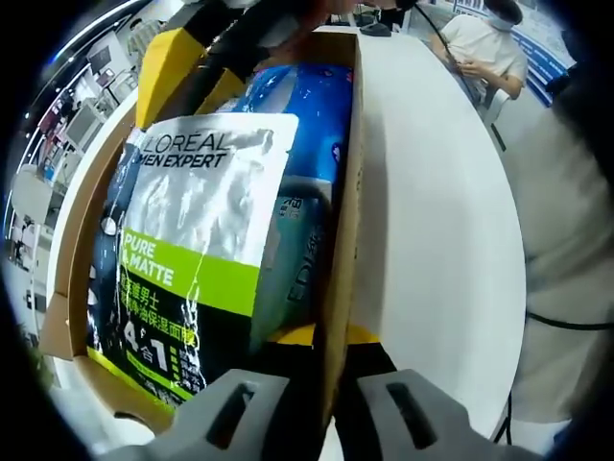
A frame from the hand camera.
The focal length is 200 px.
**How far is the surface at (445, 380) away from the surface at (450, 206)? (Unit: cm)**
14.0 cm.

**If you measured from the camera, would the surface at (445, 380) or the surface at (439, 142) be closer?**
The surface at (445, 380).

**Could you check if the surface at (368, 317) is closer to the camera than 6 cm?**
No.

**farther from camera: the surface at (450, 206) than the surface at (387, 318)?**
Yes.

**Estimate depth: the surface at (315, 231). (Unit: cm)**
9.4 cm.

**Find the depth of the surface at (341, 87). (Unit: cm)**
12.0 cm.

